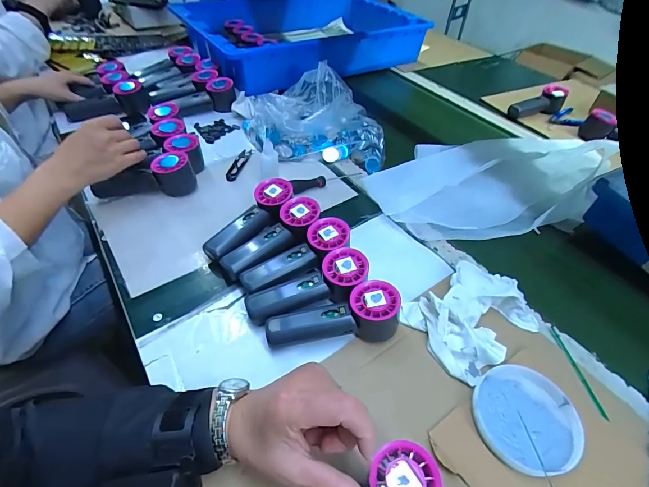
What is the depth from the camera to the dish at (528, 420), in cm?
35.4
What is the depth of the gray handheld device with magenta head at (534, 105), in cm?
85.7
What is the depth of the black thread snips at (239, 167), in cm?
63.4
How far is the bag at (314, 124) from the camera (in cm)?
68.3
